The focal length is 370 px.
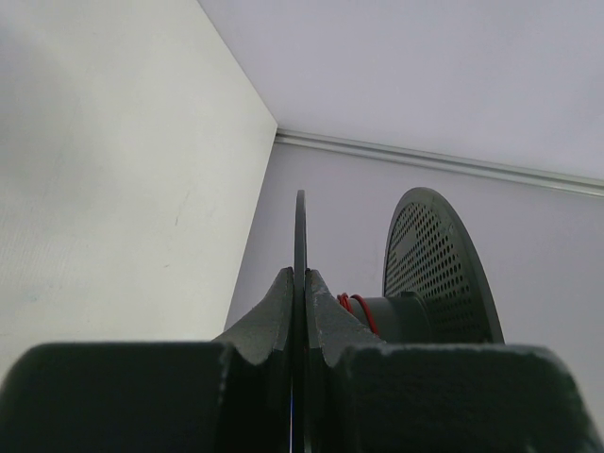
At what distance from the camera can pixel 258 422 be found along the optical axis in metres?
0.050

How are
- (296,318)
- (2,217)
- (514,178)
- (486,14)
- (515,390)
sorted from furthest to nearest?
(514,178), (486,14), (2,217), (296,318), (515,390)

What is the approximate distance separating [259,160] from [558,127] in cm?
54.8

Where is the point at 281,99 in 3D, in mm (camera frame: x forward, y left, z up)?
(724, 45, 260)

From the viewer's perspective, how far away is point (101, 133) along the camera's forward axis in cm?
38.4

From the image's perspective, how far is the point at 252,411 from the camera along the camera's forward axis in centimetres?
4.6

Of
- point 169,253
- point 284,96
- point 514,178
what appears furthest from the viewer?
point 514,178

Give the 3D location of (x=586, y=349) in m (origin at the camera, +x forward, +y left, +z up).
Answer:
(0.715, -0.551, -0.229)

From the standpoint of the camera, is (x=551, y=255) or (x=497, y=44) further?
(x=551, y=255)

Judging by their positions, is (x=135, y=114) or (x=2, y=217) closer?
(x=2, y=217)

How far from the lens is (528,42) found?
0.422m

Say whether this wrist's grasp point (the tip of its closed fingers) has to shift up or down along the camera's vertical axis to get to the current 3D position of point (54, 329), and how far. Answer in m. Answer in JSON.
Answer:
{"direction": "down", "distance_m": 0.084}

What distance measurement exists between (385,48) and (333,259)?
47.2cm

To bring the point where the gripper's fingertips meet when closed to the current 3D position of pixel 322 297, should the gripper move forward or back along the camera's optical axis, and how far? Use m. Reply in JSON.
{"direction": "back", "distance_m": 0.043}

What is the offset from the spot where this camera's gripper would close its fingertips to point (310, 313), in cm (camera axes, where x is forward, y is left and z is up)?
(-5.4, -0.3, -0.4)

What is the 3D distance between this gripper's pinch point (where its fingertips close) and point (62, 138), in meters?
0.314

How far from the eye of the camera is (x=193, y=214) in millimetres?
596

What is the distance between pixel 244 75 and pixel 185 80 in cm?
18.2

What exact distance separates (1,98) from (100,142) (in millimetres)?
103

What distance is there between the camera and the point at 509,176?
775 millimetres

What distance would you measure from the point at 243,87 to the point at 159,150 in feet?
0.804

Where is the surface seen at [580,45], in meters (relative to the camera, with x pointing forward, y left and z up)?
(0.408, -0.308, 0.208)

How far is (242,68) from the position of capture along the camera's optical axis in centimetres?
63.8

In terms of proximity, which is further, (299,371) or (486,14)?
(486,14)

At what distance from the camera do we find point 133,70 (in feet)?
1.332

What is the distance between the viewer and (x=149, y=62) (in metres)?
0.427

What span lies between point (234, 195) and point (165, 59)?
30.9cm
